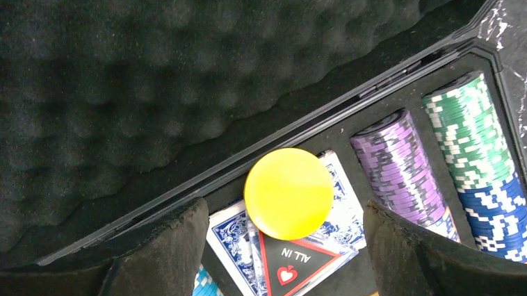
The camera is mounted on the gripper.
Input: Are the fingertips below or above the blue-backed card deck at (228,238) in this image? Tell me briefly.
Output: In the image, the fingertips are above the blue-backed card deck at (228,238).
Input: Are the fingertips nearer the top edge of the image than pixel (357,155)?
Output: No.
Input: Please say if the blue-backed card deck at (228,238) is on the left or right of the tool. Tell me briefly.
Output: The answer is left.
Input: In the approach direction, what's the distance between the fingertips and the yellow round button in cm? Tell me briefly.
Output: Close to 1.5 cm.
